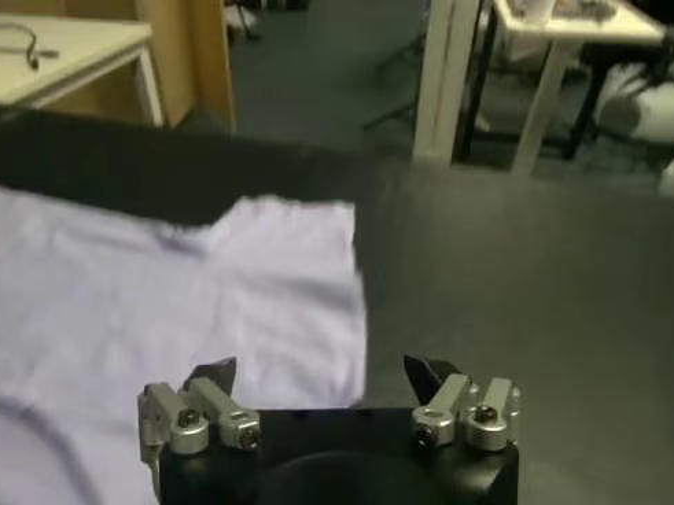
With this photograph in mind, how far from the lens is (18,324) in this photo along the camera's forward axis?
402 mm

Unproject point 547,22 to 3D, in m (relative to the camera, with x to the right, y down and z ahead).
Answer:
(0.542, -0.596, 1.220)

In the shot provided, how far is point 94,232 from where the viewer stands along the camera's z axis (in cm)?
51.1

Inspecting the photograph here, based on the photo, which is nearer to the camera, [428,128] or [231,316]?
[231,316]

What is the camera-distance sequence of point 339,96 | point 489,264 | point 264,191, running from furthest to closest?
point 339,96 → point 264,191 → point 489,264

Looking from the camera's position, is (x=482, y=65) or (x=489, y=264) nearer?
(x=489, y=264)

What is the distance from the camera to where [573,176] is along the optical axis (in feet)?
7.326

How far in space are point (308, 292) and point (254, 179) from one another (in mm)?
233

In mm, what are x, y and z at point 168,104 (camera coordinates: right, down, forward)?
(-859, -748, 2235)

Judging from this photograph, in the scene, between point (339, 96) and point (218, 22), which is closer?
point (218, 22)

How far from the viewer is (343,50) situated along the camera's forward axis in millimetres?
3694

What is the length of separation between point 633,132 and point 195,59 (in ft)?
7.631

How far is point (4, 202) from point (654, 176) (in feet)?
8.507

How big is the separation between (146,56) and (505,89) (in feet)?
8.103

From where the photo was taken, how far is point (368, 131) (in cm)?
256.2

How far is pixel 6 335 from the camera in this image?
39.2cm

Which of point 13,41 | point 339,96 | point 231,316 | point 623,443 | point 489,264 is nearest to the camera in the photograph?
point 623,443

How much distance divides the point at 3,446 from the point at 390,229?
421 millimetres

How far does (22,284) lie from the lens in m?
0.440

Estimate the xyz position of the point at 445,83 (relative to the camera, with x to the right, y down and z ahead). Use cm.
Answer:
(29.2, -46.0, 125.9)

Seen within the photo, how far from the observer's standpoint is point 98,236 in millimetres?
505

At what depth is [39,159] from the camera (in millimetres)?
646

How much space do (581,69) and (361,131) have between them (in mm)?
1754
